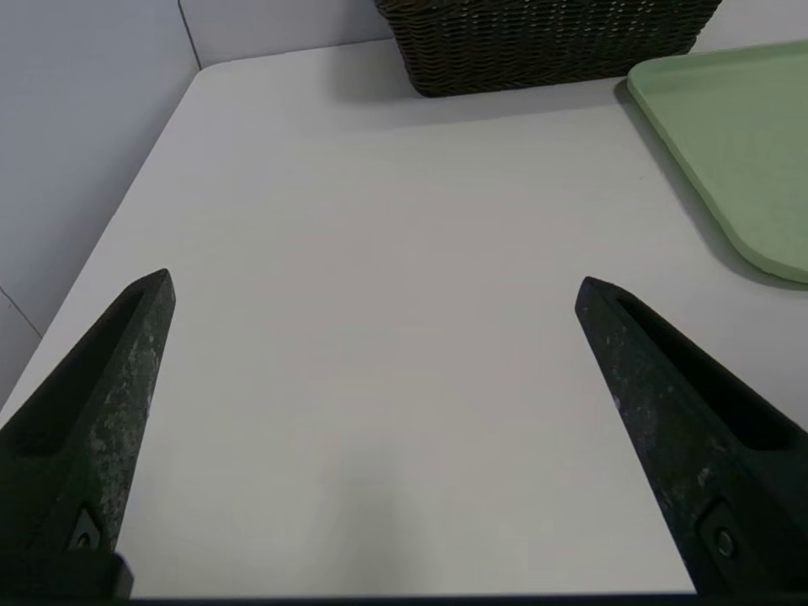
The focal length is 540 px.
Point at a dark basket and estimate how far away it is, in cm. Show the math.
Pixel: (479, 45)
Endpoints: (399, 48), (689, 48)
Apparent span = 689 - 399 = 290 px
Real span ≈ 23.9 cm
Distance from the camera = focal length * real span / apparent span = 540 * 23.9 / 290 = 44.5 cm
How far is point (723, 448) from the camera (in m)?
0.076
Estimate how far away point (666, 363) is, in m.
0.092
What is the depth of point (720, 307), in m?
0.277
